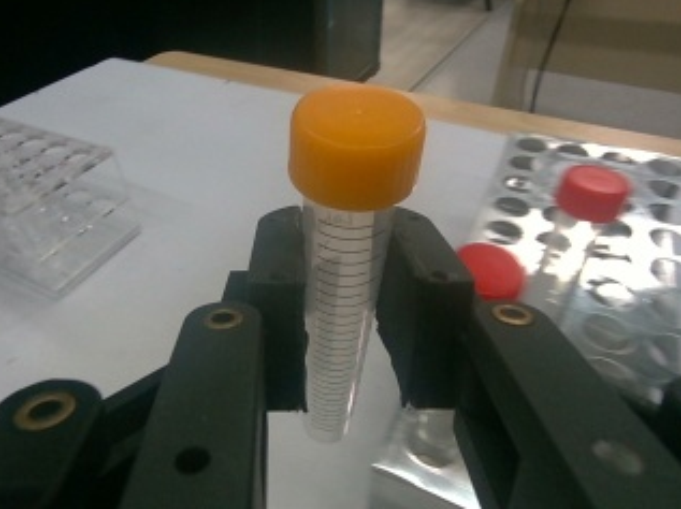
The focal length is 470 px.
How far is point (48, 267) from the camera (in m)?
0.317
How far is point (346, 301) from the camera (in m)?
0.090
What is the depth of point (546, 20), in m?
1.303
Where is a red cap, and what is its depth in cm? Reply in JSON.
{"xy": [593, 192], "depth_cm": 14.6}
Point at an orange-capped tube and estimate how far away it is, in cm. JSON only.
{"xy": [355, 121], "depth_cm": 6.6}
